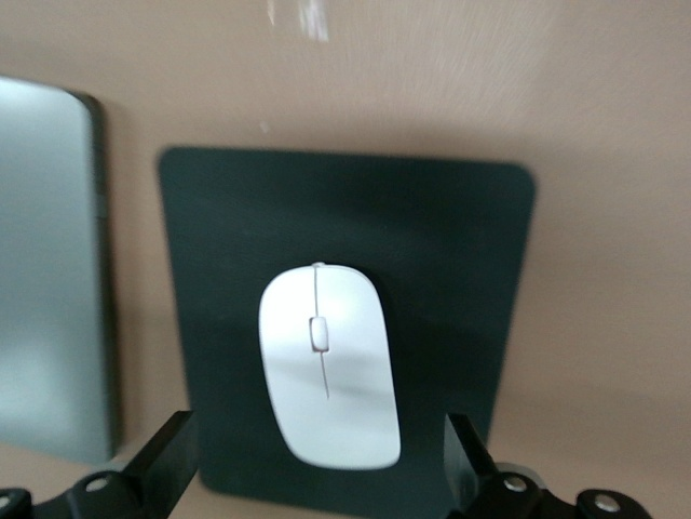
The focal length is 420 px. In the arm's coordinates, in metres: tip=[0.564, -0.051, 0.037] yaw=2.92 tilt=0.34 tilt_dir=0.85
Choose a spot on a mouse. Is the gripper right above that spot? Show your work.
Mouse: pixel (322, 327)
Where the gripper would land: (338, 370)
Gap right in the picture: about -0.007 m
Gap up in the picture: about 0.021 m
Picture right, in the arm's axes = (cos(yaw), sin(yaw)) = (cos(2.92), sin(2.92)) = (-0.976, 0.220)
Picture up, in the arm's axes = (-sin(yaw), cos(yaw)) = (-0.220, -0.976)
Move = gap right * picture right + gap up * picture up = -0.007 * (-0.976, 0.220) + 0.021 * (-0.220, -0.976) = (0.002, -0.022) m
Target = tip + move = (0.564, -0.051) + (0.002, -0.022) = (0.566, -0.073) m
Length of the move = sqrt(0.002^2 + (-0.022)^2) = 0.022 m
Lined up (within 0.02 m)? 0.022 >= 0.02, so no
